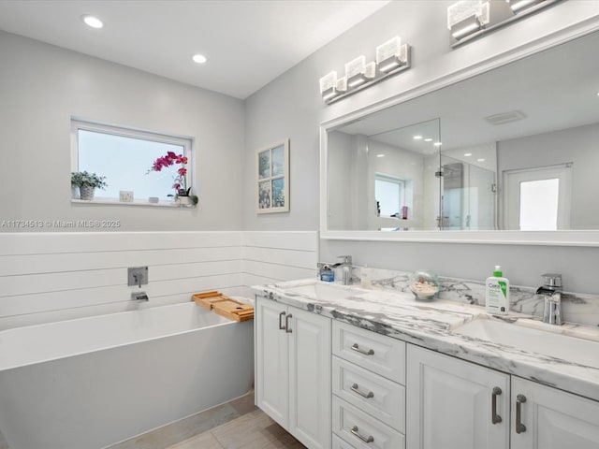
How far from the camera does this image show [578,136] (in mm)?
1181

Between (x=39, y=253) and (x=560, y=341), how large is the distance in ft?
9.67

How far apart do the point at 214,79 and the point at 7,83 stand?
1430 mm

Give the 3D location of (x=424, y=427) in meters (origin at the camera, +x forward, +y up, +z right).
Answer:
(1.09, -0.70, 0.43)

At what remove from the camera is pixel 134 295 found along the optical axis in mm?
2568

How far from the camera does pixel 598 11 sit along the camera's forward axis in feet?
3.68

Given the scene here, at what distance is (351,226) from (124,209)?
1.86m

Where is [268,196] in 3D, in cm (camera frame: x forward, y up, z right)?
(285, 25, -28)

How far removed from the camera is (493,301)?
1318mm

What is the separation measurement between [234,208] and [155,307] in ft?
3.76

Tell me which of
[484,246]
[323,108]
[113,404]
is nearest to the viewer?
[484,246]

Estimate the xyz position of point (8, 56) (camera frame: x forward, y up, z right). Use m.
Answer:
(2.15, 1.14, -1.97)

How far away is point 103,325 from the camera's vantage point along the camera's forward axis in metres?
2.41

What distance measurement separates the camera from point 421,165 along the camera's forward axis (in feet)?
5.50

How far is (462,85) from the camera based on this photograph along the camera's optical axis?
1512 mm

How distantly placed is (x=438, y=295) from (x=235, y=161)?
2.32 m

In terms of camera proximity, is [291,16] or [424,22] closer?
[424,22]

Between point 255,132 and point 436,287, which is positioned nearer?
point 436,287

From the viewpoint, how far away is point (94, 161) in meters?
2.63

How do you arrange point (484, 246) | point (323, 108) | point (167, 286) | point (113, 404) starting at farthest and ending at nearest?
1. point (167, 286)
2. point (323, 108)
3. point (113, 404)
4. point (484, 246)

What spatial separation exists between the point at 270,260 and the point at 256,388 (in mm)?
1073

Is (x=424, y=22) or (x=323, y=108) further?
(x=323, y=108)

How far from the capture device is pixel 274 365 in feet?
5.96
